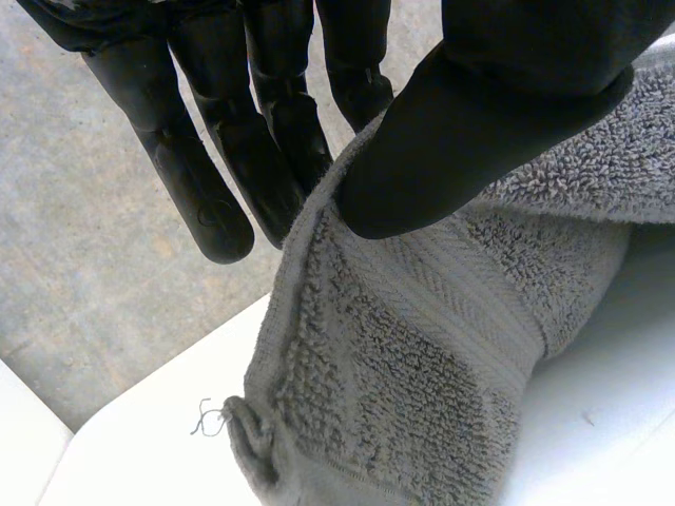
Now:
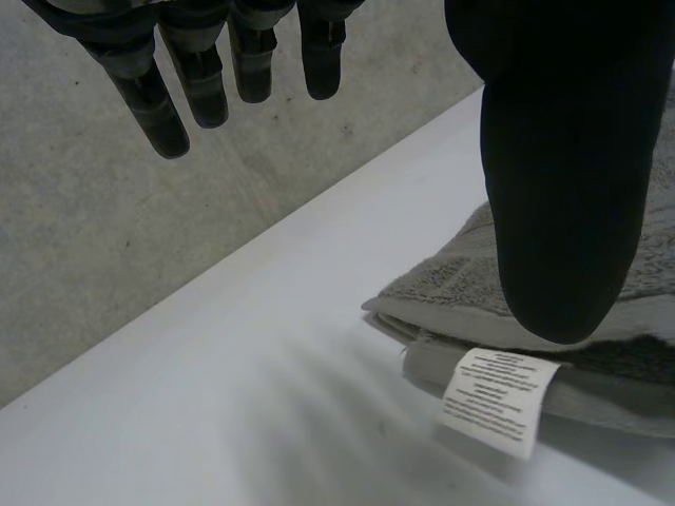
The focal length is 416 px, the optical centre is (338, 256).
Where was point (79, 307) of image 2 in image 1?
[199, 295]
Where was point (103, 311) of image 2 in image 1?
[219, 299]
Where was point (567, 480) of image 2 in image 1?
out of view
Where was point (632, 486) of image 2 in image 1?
out of view
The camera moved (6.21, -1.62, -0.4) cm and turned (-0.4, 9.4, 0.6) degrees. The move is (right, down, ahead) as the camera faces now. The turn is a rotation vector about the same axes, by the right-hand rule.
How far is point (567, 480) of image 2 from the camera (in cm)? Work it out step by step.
Same point in image 1: out of view, so can't triangulate
Depth ≈ 16.7 cm
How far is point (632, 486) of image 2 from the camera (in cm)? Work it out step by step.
Same point in image 1: out of view, so can't triangulate
Depth ≈ 15.8 cm
